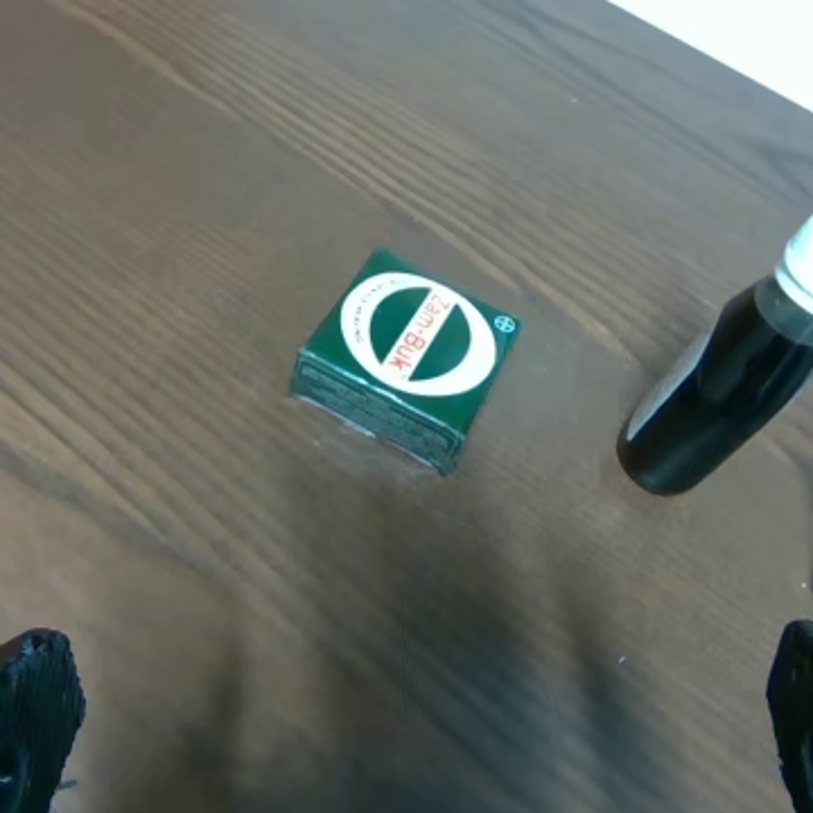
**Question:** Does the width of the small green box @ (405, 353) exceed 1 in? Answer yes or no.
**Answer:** yes

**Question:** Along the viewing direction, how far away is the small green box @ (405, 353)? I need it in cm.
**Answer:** Depth: 25.0 cm.

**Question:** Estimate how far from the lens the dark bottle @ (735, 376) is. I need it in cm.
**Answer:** Maybe 23.4 cm.

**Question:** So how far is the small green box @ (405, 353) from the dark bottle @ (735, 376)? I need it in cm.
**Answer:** Straight line: 10.7 cm.

